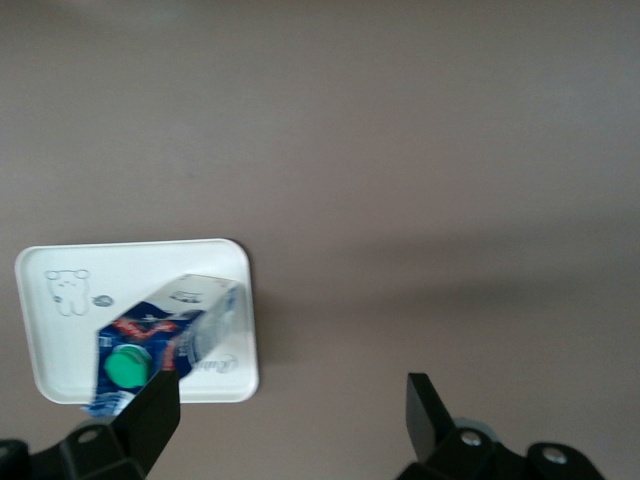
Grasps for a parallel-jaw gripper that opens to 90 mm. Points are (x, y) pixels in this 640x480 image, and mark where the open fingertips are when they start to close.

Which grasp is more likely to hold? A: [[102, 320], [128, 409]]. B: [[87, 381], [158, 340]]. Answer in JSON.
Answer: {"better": "A", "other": "finger_hits_object"}

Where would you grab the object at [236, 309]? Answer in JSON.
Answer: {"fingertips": [[103, 319], [140, 401]]}

